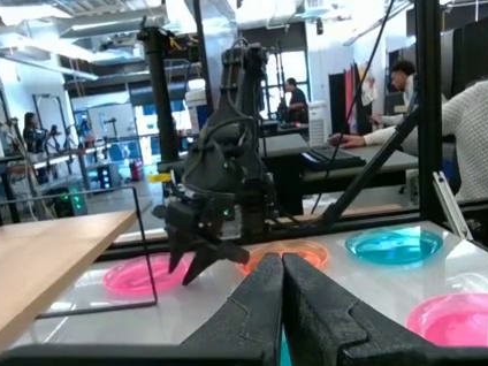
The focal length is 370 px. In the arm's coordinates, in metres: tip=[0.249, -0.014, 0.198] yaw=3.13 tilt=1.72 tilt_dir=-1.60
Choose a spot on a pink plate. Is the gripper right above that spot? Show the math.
Pink plate: at (459, 320)
Going straight down, the gripper lands: below the picture
Gap right in the picture ~ 0.197 m
Gap up in the picture ~ 0.266 m
Picture right, in the arm's axes = (cos(yaw), sin(yaw)) = (cos(3.13), sin(3.13)) = (-1.000, 0.012)
Picture up, in the arm's axes = (-sin(yaw), cos(yaw)) = (-0.012, -1.000)
Move = gap right * picture right + gap up * picture up = 0.197 * (-1.000, 0.012) + 0.266 * (-0.012, -1.000) = (-0.200, -0.264) m
New position = tip + move = (0.249, -0.014) + (-0.200, -0.264) = (0.049, -0.278) m
Distance to move = sqrt((-0.200)**2 + (-0.264)**2) = 0.331 m
Lined up (within 0.02 m)? 0.331 >= 0.02, so no
